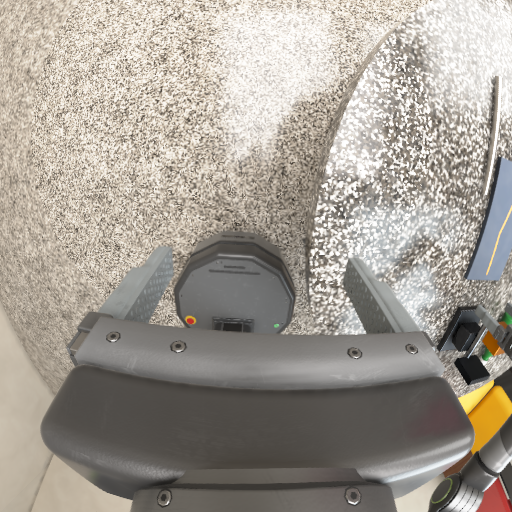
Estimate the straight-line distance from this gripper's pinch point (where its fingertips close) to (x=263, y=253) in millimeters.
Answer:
860

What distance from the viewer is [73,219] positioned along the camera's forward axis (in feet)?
3.81

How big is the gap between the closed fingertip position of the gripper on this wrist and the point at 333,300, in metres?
0.33

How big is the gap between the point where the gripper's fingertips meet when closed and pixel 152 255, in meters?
0.07

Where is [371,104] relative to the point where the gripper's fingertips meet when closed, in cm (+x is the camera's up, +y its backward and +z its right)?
(22.2, -14.3, 16.2)

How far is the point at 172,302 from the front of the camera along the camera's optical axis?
1.38 m

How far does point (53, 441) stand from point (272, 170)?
3.666ft

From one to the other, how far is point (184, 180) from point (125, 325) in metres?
1.11

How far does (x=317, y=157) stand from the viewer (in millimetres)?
1042

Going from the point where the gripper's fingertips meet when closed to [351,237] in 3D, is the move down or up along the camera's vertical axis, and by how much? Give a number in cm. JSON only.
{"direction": "up", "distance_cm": 3.6}

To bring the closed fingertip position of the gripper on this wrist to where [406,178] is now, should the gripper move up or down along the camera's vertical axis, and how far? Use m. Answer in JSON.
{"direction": "up", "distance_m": 0.128}

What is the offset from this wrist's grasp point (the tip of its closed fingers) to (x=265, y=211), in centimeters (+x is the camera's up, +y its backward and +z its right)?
(20.3, -98.8, 4.0)

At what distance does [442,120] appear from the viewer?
30.6 centimetres

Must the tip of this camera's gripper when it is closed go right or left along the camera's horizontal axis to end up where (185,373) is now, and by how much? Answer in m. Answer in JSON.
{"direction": "left", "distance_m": 0.020}

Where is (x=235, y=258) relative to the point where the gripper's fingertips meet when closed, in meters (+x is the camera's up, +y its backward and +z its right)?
(-0.003, -0.802, -0.078)

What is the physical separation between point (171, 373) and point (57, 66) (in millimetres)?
1557

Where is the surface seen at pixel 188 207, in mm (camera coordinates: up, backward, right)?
(219, -1144, -304)

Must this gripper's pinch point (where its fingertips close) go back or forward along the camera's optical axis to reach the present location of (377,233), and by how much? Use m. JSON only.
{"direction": "forward", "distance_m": 0.231}

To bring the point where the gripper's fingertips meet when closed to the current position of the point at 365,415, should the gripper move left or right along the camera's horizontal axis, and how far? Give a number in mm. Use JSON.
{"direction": "right", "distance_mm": 23}

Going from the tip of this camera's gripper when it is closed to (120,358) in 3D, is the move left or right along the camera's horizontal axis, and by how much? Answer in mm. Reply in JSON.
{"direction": "left", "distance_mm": 39}
